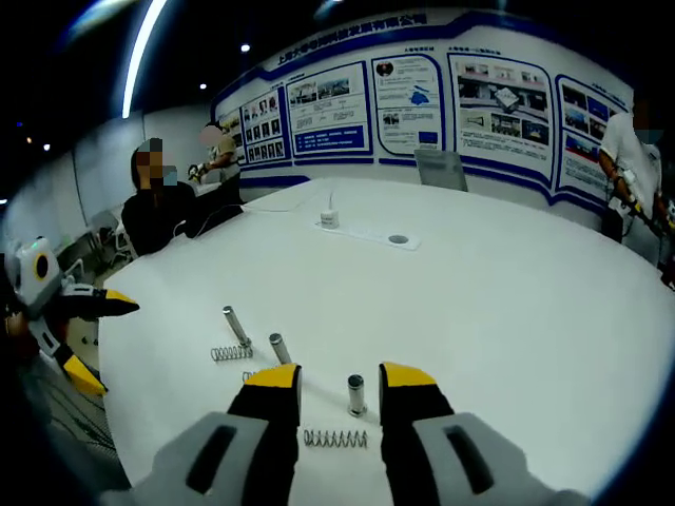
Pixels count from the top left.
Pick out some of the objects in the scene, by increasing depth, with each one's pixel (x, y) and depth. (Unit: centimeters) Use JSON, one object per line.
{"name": "silver metal pin", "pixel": [355, 382], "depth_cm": 13.8}
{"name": "metal spring", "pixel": [341, 439], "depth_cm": 14.2}
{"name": "silver metal pin", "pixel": [275, 339], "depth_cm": 17.7}
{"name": "silver metal pin", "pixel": [229, 313], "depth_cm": 21.1}
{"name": "metal spring", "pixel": [237, 352], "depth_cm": 22.8}
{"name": "white power strip", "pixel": [399, 239], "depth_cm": 45.0}
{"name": "gray office chair", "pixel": [436, 168], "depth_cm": 121.8}
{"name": "blue white wall poster", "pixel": [407, 92], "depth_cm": 155.3}
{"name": "blue white wall poster", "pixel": [329, 111], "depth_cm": 209.8}
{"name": "blue white wall poster", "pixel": [263, 123], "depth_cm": 270.3}
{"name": "blue white wall poster", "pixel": [230, 123], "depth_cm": 311.0}

